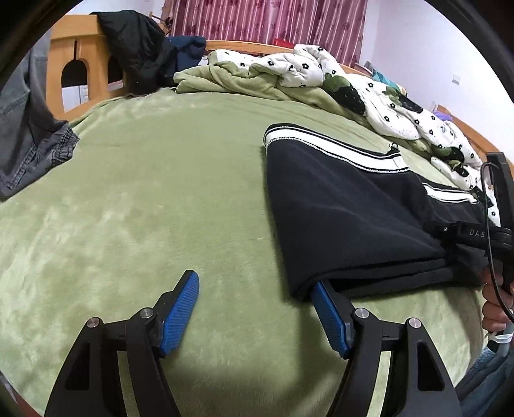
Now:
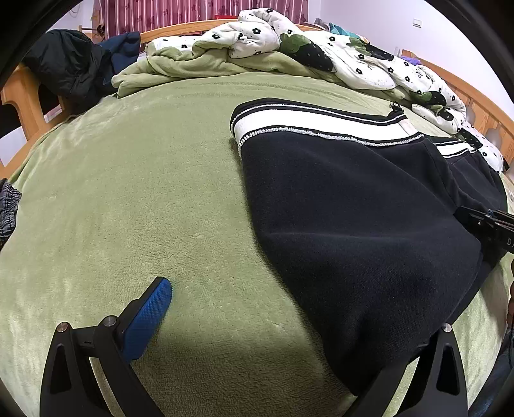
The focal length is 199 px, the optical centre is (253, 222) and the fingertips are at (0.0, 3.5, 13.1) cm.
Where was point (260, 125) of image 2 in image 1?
[283, 135]
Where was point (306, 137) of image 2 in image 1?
[311, 149]
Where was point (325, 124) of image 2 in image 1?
[329, 147]
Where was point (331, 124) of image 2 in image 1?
[334, 150]
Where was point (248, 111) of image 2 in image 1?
[278, 128]
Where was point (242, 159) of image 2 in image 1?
[266, 159]
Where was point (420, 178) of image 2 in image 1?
[397, 198]
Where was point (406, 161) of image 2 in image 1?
[389, 185]
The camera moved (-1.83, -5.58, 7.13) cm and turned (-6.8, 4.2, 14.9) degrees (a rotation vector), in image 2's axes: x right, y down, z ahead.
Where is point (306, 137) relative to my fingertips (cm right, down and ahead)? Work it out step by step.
Match in image 1: (311, 149)
Lens distortion: small
Without the rotation = (311, 149) rotated by (6.8, -4.2, -14.9) degrees = (274, 111)
Shift in x = 274 - 306 = -32 px
Pixels from centre = 274 - 253 = 21 px
Depth = (focal length * move right - pixels from centre * move ahead) / shift = (199 * (-1.83) - 21 * 7.13) / (-32) = (-364.17 - 149.73) / (-32) = -513.9 / (-32) = 16.1 cm
Right of the camera: about 4.7 cm
Down from the camera: about -7.7 cm
From the fingertips = (right, down, depth) - fingertips = (4.7, -7.7, 16.1) - (0.0, 3.5, 13.1) = (4.7, -11.2, 3.0) cm
Would closing now pinch that exact spot? no
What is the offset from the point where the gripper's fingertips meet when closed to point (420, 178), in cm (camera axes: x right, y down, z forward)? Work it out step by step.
Match in image 1: (397, 198)
Lens distortion: too large to triangulate
Depth by eye: about 16.1 cm
Right of the camera: about 19.1 cm
Down from the camera: about -5.1 cm
From the fingertips = (right, down, depth) - fingertips = (19.1, -5.1, 16.1) - (0.0, 3.5, 13.1) = (19.1, -8.6, 3.0) cm
Would closing now pinch that exact spot? no
